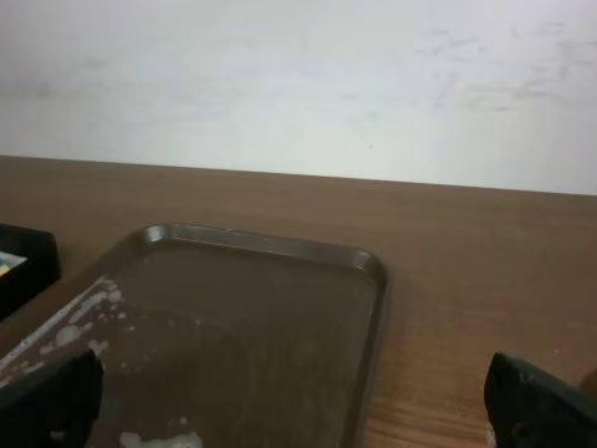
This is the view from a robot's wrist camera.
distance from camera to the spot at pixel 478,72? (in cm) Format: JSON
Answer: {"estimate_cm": 52.3}
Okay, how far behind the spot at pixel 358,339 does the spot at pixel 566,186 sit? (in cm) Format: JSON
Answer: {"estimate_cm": 22.9}
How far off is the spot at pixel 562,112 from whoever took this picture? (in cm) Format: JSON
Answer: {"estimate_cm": 52.0}
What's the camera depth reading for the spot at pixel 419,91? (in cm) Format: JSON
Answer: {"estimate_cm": 55.1}
